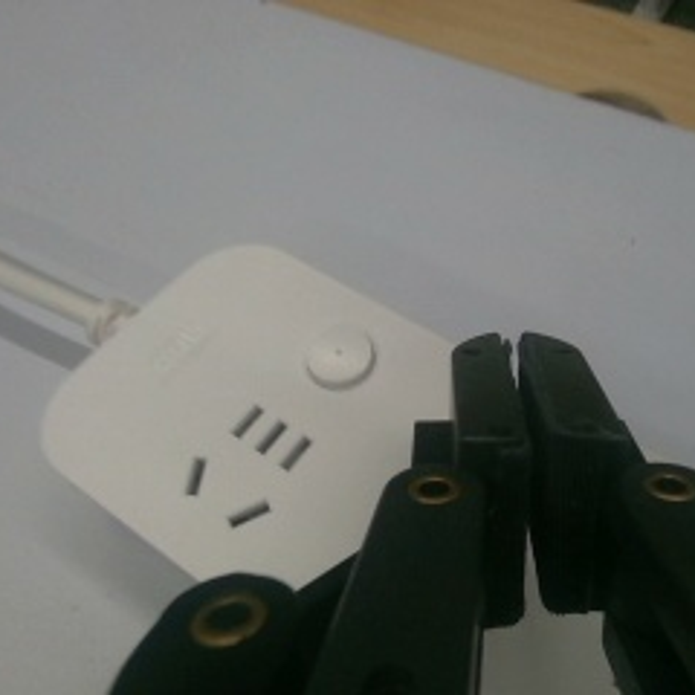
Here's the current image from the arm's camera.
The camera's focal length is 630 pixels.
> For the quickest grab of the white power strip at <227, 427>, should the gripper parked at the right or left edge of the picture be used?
left
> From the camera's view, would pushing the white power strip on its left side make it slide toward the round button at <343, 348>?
yes
